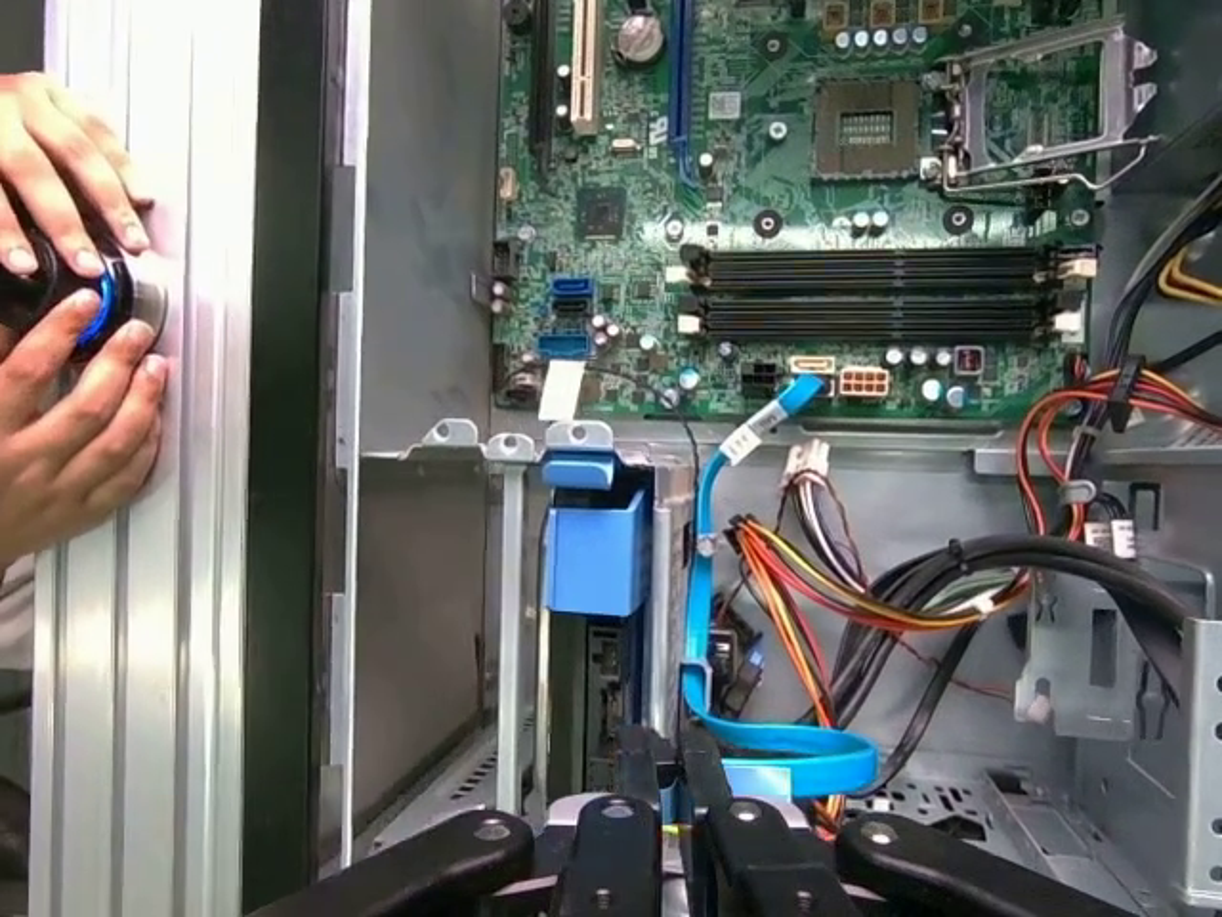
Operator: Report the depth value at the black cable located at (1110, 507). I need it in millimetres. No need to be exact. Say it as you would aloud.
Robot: two hundred sixty-one millimetres
